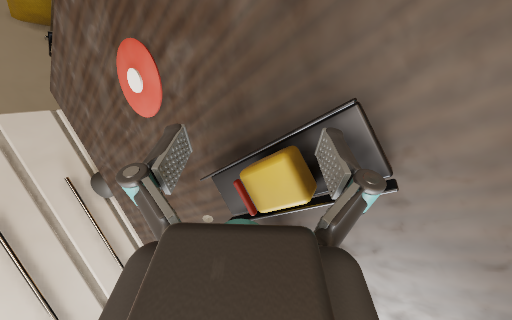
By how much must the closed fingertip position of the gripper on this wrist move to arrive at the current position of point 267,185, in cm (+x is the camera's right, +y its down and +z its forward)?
(1.1, 3.7, 1.4)

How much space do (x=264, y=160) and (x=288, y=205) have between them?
0.04 meters

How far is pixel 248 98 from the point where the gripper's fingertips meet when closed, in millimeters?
65

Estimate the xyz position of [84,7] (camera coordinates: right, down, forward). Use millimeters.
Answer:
(-258, -229, 270)

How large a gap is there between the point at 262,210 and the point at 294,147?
6.3cm

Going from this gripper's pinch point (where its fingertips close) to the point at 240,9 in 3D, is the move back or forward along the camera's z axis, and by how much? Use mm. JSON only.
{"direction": "forward", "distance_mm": 20}

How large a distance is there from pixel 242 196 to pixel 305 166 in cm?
6.0

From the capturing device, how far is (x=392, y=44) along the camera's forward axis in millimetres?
115

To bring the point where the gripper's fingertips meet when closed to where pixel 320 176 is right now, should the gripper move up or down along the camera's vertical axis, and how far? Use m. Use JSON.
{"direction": "down", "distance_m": 0.030}

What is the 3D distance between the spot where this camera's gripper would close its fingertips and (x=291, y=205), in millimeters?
61

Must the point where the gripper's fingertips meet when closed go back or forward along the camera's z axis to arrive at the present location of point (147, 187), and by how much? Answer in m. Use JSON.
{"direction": "back", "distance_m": 0.049}

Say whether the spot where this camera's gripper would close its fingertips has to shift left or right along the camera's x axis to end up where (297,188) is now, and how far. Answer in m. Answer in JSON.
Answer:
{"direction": "right", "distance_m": 0.033}

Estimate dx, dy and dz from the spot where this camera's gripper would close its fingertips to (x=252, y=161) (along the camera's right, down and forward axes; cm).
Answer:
(-0.2, 1.7, 5.2)

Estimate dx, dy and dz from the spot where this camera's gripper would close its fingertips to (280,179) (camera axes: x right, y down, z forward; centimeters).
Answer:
(2.1, 3.1, 0.5)

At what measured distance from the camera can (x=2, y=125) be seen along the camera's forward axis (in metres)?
0.94

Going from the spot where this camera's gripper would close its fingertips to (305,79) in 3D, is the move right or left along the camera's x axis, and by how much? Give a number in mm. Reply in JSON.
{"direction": "right", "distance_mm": 43}

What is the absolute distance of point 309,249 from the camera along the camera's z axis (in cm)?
3.3

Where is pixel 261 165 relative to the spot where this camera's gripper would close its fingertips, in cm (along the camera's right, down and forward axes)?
(0.6, 2.0, 1.1)

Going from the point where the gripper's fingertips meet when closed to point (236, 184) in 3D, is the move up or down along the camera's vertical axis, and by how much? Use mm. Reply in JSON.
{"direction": "down", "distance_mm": 37}

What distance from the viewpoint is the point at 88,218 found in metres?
1.02
